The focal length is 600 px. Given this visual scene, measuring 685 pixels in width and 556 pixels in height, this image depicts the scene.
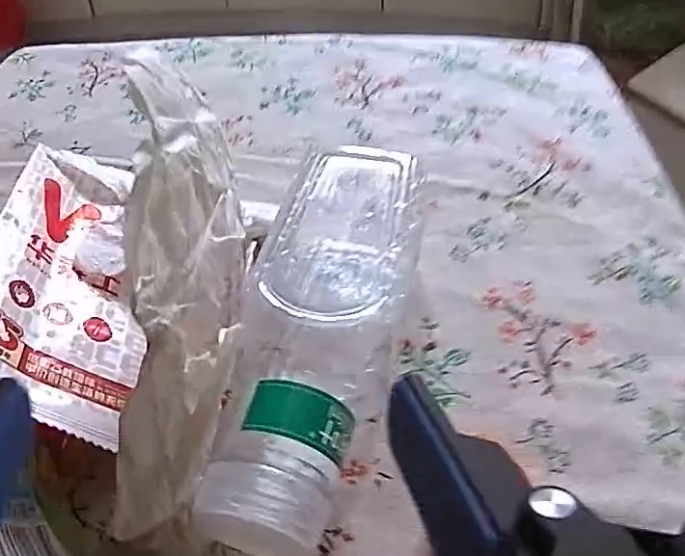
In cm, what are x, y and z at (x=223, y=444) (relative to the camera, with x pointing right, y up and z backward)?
(-3.3, -4.9, -16.8)

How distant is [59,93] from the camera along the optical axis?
0.39 metres

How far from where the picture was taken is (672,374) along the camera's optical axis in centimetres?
22.9

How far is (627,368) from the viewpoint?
0.23m

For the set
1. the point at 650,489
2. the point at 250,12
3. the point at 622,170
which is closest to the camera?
the point at 650,489

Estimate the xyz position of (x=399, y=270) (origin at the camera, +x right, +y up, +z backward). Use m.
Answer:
(0.020, 0.003, -0.208)

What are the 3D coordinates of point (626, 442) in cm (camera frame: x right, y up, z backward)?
(11.4, -6.4, -20.9)

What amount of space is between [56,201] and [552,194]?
0.809 feet

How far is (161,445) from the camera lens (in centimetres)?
14.5

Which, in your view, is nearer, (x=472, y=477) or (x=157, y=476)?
(x=472, y=477)

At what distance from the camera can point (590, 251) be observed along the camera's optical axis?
27.8cm

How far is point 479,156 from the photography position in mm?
329

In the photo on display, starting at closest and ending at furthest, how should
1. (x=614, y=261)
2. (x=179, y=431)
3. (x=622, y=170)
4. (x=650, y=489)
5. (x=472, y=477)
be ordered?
(x=472, y=477) → (x=179, y=431) → (x=650, y=489) → (x=614, y=261) → (x=622, y=170)

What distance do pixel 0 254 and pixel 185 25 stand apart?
131.5 cm

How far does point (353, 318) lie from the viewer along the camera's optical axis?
0.19 meters

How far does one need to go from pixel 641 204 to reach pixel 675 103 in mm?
534

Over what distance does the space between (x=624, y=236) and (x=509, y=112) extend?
118 mm

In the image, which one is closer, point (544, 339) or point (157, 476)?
point (157, 476)

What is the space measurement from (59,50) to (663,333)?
0.48m

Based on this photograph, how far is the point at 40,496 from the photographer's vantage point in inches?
7.51

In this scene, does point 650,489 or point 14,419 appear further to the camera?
point 650,489

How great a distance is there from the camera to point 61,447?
0.676 feet

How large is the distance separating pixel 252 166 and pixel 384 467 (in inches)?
7.43
